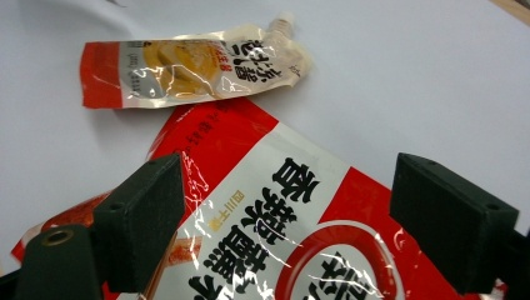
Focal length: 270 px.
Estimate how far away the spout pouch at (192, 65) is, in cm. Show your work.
Actual size: about 16.1 cm
Opposite edges: (81, 81), (304, 50)
Size in pixels = sqrt((304 - 81)^2 + (81 - 50)^2) = 225 px
Depth = focal length * actual size / size in pixels = 270 * 16.1 / 225 = 19.3 cm
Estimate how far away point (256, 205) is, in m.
0.155
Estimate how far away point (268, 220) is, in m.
0.153
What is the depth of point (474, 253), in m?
0.065
